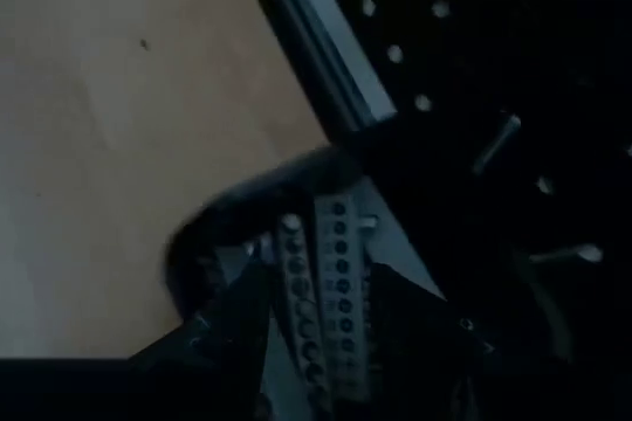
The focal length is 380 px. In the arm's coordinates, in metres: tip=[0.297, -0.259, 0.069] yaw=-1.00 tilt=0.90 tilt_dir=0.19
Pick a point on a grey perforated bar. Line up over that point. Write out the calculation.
Grey perforated bar: at (306, 322)
Spot straight below the gripper: (281, 296)
Error right in the picture ≈ 0.010 m
Error up in the picture ≈ -0.007 m
Picture right, in the arm's axes = (cos(yaw), sin(yaw)) = (cos(-1.00), sin(-1.00)) = (0.540, -0.841)
Picture up, in the arm's axes = (-sin(yaw), cos(yaw)) = (0.841, 0.540)
Move = error right · picture right + error up · picture up = 0.010 · (0.540, -0.841) + (-0.007) · (0.841, 0.540) = (0.000, -0.012) m
New position = tip + move = (0.297, -0.259) + (0.000, -0.012) = (0.297, -0.271) m
Length of the move = √(0.000² + (-0.012)²) = 0.012 m
Lined up before the move (within 0.02 m)? 0.012 < 0.02, so yes
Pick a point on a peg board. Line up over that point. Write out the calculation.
Peg board: at (512, 117)
Spot straight below the gripper: (281, 296)
Error right in the picture ≈ 0.097 m
Error up in the picture ≈ 0.083 m
Picture right, in the arm's axes = (cos(yaw), sin(yaw)) = (cos(-1.00), sin(-1.00)) = (0.540, -0.841)
Picture up, in the arm's axes = (-sin(yaw), cos(yaw)) = (0.841, 0.540)
Move = error right · picture right + error up · picture up = 0.097 · (0.540, -0.841) + 0.083 · (0.841, 0.540) = (0.122, -0.037) m
New position = tip + move = (0.297, -0.259) + (0.122, -0.037) = (0.419, -0.296) m
Length of the move = √(0.122² + (-0.037)²) = 0.127 m
Lined up before the move (within 0.02 m)? 0.127 ≥ 0.02, so no
